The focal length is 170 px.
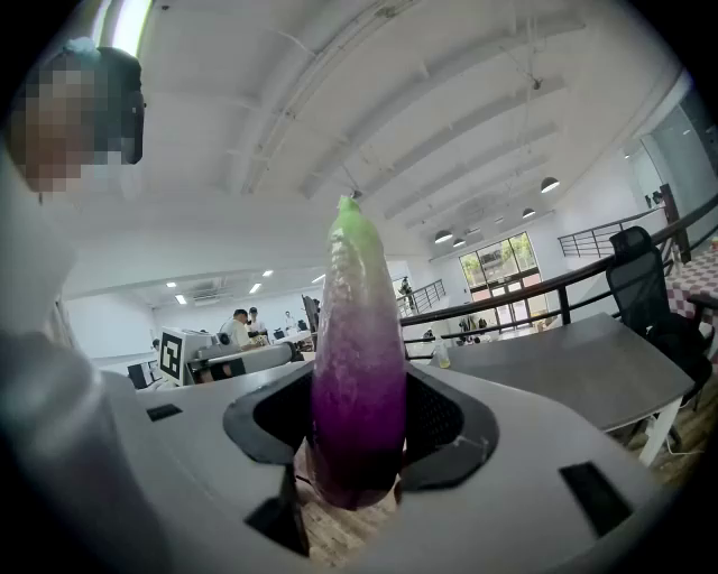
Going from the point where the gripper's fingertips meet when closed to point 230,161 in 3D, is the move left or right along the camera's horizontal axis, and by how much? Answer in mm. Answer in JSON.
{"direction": "left", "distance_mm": 1685}

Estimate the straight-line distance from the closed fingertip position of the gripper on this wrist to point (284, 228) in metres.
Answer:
3.02

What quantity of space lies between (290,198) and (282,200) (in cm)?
17.5

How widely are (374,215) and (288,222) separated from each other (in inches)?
107.81

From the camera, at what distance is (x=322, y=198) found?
3.42 m

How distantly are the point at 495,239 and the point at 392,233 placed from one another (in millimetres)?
4855

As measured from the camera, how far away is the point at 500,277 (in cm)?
621.2

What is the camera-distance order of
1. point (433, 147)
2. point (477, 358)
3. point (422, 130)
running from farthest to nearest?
point (433, 147) → point (422, 130) → point (477, 358)

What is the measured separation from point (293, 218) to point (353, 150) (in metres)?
1.55

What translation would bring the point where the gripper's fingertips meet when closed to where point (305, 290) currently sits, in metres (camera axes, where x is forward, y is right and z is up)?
(6.565, -2.187, -0.385)

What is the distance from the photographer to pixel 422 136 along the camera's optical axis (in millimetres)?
2546

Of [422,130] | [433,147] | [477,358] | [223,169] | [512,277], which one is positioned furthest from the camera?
[512,277]

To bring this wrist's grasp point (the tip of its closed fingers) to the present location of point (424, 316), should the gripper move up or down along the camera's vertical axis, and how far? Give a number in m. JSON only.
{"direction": "down", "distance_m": 0.269}

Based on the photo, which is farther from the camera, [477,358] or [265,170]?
[265,170]

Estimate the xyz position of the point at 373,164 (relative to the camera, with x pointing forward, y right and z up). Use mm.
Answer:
(3080, 276, 2394)

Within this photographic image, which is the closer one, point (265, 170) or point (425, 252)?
point (265, 170)

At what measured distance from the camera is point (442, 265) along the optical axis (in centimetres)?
714.9

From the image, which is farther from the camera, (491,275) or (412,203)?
(491,275)

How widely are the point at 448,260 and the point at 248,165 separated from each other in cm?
767.7

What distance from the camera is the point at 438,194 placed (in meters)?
4.51

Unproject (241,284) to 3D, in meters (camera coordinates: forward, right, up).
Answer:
(5.599, -4.430, -0.153)

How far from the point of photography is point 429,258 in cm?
708.2

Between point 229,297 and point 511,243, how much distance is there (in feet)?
38.59

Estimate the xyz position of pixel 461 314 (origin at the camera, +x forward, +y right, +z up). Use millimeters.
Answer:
(1213, 812, -274)

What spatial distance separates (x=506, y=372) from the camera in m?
0.59

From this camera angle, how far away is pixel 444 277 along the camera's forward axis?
7059 millimetres

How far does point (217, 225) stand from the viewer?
1857 millimetres
